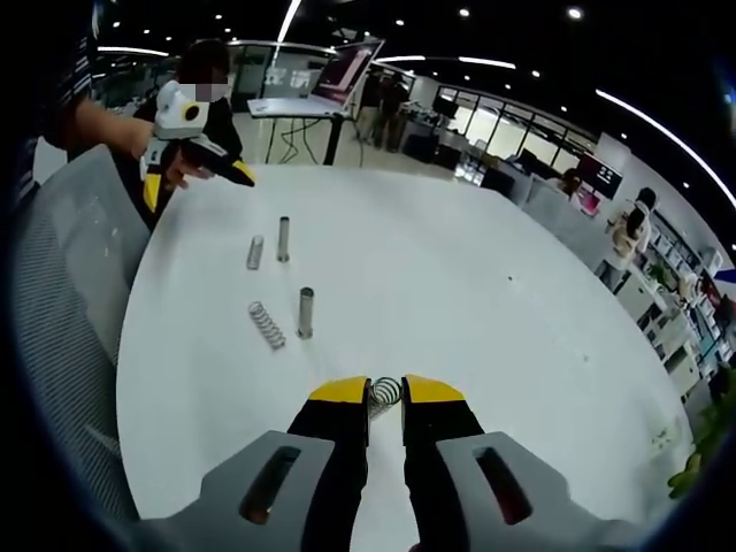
Is the distance from the camera to the point at <354, 183> smaller than the distance from the camera to the point at <386, 115>? Return JSON. -> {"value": true}
Find which of the point at <552, 386> and the point at <345, 135> lies farther from the camera. Return JSON. -> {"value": "point at <345, 135>"}
Estimate depth: the point at <492, 167>. (Unit: cm) A rough figure will do. Return JSON. -> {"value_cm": 396}
